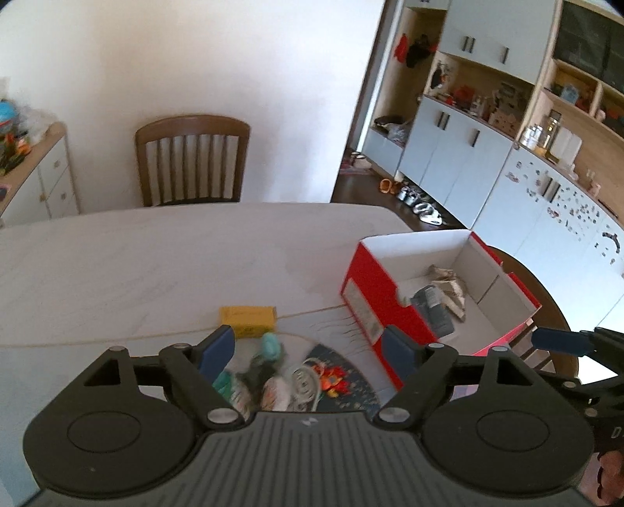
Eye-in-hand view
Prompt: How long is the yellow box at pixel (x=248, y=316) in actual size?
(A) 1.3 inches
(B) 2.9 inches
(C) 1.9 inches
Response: B

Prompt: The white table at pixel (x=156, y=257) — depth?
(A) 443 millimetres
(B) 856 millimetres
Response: A

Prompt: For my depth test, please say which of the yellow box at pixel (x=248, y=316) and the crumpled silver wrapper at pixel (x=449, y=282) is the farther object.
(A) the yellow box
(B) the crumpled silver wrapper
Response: B

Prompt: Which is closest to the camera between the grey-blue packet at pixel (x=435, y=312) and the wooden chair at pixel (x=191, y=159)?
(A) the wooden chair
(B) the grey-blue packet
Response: B

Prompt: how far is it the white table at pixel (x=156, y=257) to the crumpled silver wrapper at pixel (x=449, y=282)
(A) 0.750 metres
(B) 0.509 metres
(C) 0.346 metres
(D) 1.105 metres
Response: B

